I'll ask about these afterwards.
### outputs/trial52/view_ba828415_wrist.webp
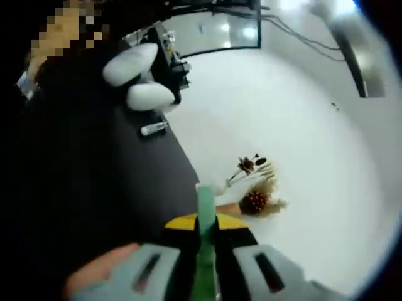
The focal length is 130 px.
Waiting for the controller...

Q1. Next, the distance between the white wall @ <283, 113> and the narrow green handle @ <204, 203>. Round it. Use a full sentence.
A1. distance from the white wall @ <283, 113> to the narrow green handle @ <204, 203> is roughly 103 cm

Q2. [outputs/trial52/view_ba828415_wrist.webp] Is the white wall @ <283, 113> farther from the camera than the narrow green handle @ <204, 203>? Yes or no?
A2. yes

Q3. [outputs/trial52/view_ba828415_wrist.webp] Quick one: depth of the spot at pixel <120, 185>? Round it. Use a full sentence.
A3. The camera sees the spot at pixel <120, 185> at a depth of 9 cm.

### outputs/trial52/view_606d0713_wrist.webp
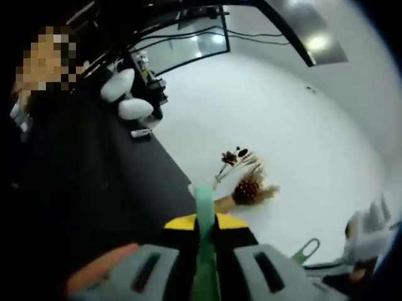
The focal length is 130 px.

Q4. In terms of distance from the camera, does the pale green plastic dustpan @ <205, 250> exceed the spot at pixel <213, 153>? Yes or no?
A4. no

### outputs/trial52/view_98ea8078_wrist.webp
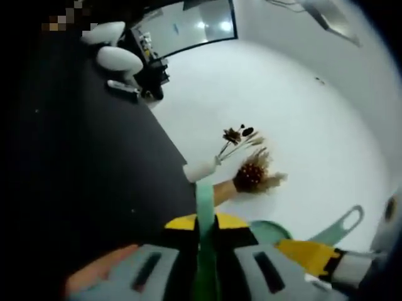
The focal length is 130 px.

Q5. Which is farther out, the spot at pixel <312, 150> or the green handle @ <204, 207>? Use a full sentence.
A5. Looking at the spot at pixel <312, 150> and the green handle @ <204, 207>, the one further back is the spot at pixel <312, 150>.

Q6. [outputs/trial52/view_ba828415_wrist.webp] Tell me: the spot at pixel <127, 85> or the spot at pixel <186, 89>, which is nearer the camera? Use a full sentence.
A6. Weighing the spot at pixel <127, 85> against the spot at pixel <186, 89> for camera distance, the nearer is the spot at pixel <127, 85>.

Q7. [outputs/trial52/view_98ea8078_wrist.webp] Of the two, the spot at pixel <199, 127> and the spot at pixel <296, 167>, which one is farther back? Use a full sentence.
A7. Between the spot at pixel <199, 127> and the spot at pixel <296, 167>, the one lying at greater depth is the spot at pixel <199, 127>.

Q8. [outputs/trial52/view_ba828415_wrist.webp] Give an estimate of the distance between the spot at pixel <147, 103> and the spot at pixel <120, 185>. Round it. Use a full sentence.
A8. distance from the spot at pixel <147, 103> to the spot at pixel <120, 185> is roughly 11 cm

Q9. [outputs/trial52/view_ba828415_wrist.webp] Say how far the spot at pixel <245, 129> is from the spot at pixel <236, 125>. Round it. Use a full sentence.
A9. The spot at pixel <236, 125> lies at a distance from the spot at pixel <245, 129> of about 7 cm.

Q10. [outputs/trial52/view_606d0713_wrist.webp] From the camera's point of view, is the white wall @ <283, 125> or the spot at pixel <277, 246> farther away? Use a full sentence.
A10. Of the spot at pixel <277, 246> and the white wall @ <283, 125>, the one farther from the camera is the white wall @ <283, 125>.

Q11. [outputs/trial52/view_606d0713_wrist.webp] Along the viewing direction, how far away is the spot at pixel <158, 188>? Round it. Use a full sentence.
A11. The spot at pixel <158, 188> has a depth from the camera of 22 cm.

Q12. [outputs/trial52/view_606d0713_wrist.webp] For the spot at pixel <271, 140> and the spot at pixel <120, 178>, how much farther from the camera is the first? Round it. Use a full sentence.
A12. How much farther the spot at pixel <271, 140> is than the spot at pixel <120, 178> from the camera: 67 cm.

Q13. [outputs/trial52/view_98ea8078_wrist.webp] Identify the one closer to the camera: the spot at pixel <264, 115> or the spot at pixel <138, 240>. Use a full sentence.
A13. Of the spot at pixel <264, 115> and the spot at pixel <138, 240>, the shallower in depth is the spot at pixel <138, 240>.

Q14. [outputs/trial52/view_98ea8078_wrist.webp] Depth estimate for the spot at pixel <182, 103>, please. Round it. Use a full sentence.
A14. Relative to the camera, the spot at pixel <182, 103> sits at a depth of 94 cm.

